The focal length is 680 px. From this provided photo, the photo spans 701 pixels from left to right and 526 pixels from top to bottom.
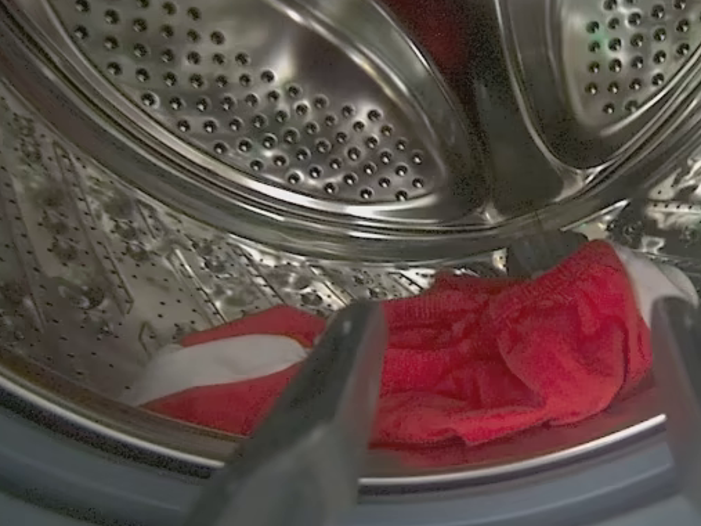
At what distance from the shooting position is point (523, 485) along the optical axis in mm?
250

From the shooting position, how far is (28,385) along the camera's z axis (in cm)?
22.3

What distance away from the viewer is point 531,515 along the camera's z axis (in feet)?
0.775

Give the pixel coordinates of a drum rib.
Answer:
(485,133)

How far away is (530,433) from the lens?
269 millimetres

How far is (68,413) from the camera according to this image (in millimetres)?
227

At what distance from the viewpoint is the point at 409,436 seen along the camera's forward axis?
27.8 centimetres

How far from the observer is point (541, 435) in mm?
266

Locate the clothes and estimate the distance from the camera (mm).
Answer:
(492,367), 296 mm
